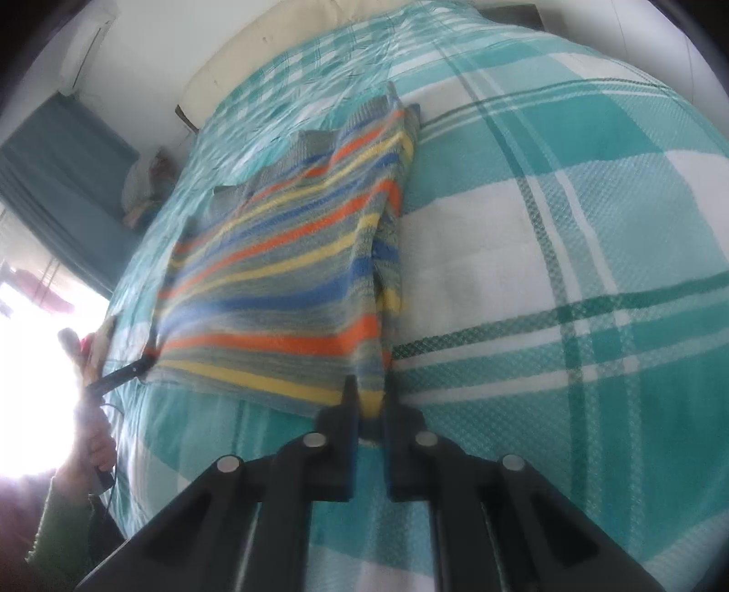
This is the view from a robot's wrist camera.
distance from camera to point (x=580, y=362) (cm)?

Point (x=580, y=362) sits about 6.9 cm away.

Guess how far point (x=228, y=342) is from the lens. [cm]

Around 16.5 cm.

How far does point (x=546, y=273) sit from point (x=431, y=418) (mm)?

Best guess: 68 mm.

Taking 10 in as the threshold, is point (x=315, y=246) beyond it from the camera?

no

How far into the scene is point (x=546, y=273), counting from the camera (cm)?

8.8 cm, roughly.

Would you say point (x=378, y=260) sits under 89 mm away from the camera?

no

